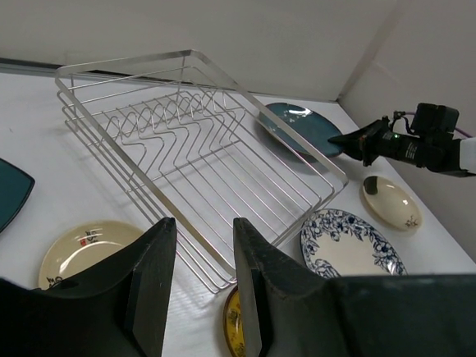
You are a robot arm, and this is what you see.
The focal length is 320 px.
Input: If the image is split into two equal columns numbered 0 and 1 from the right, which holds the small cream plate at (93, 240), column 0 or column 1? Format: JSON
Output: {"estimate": "column 1"}
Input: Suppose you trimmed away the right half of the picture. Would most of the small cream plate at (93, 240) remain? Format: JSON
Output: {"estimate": "yes"}
